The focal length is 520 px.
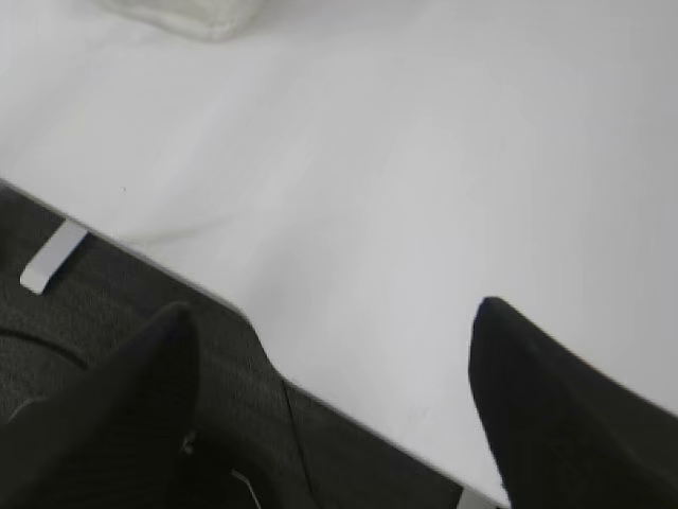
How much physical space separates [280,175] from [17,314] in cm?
99.8

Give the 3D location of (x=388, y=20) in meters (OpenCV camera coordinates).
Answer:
(0.039, -0.180, 0.438)

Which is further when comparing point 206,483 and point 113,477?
point 206,483

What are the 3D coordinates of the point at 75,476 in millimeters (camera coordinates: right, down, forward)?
(-34, 31, 68)

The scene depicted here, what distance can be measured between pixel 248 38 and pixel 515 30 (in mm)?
221

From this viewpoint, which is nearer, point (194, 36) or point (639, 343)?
point (639, 343)

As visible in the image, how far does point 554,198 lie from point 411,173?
100 millimetres

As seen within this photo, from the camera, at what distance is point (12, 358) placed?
1.07m

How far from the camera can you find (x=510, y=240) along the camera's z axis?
35.1cm

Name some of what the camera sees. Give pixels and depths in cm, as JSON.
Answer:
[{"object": "bag", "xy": [201, 16], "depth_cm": 44.5}]

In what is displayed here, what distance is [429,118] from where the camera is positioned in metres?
0.40

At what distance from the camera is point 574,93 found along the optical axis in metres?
0.40

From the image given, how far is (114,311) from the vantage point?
1.10m

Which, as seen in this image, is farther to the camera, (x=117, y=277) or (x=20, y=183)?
(x=117, y=277)

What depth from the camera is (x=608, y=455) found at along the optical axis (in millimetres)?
66

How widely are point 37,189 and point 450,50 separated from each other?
342 millimetres

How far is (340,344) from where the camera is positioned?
329 millimetres

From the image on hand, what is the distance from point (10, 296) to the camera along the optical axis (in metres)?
1.14
